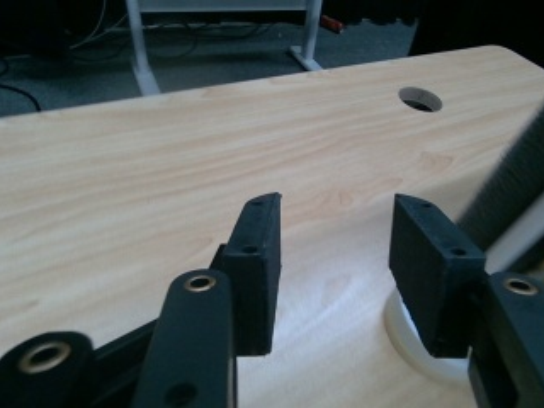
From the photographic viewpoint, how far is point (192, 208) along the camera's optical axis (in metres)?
0.256

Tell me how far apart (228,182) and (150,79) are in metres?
1.315

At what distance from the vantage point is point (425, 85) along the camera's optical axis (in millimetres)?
414

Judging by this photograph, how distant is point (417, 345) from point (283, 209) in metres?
0.124

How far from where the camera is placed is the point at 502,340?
0.058 metres

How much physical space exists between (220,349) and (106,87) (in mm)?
1574

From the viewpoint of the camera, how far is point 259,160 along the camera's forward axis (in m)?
0.296

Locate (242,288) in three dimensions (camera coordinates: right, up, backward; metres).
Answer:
(-0.006, -0.017, -0.077)

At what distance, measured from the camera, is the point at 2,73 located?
1.416 meters

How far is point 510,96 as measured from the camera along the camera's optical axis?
0.424 m

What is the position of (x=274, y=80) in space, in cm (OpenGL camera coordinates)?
(0.3, 12.8, -38.4)

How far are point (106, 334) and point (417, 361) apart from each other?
162 mm

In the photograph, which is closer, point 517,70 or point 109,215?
point 109,215

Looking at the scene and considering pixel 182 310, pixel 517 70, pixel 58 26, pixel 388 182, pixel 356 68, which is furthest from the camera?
pixel 58 26

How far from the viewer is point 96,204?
249 millimetres

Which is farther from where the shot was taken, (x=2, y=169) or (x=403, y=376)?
(x=2, y=169)

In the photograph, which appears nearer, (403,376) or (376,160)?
(403,376)

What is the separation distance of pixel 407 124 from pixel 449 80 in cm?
13.3

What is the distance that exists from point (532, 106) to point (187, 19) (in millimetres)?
1737

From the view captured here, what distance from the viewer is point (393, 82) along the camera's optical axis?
411 millimetres

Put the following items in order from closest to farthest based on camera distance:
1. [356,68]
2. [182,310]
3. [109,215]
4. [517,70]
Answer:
1. [182,310]
2. [109,215]
3. [356,68]
4. [517,70]

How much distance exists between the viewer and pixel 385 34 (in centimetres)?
212.9

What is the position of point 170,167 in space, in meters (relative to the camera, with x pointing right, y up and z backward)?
(-0.075, 0.027, -0.280)
